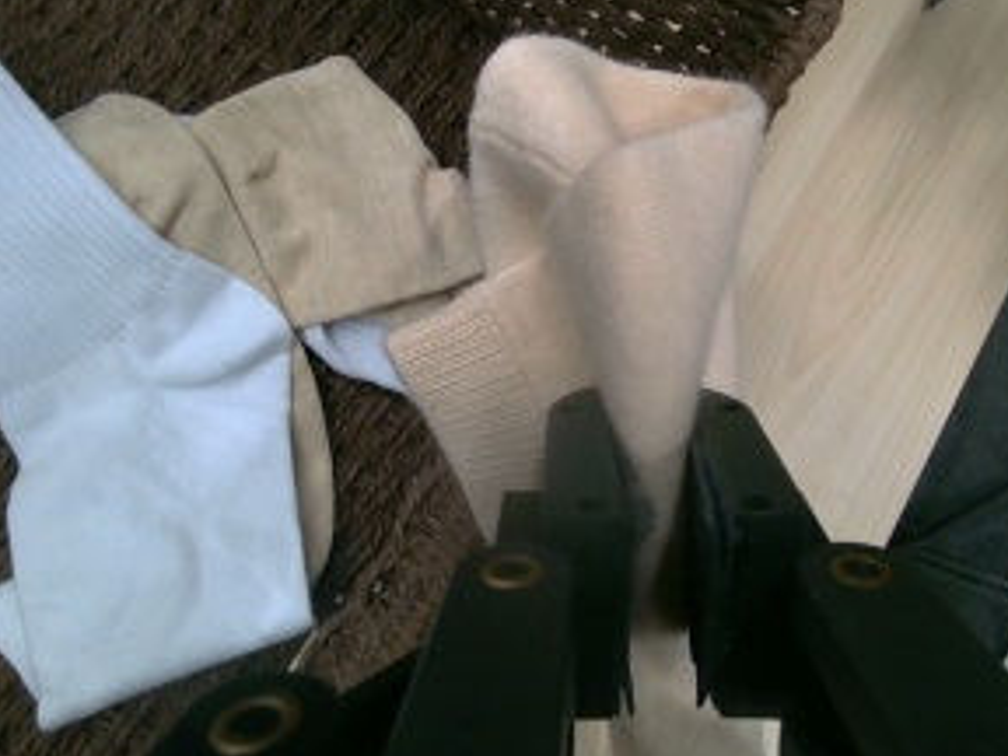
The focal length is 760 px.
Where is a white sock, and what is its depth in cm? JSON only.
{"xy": [120, 344], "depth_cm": 23.0}
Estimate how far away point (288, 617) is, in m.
0.223
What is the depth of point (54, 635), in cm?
21.5
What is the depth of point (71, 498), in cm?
22.2
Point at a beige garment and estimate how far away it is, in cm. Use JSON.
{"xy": [589, 138], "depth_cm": 8.7}
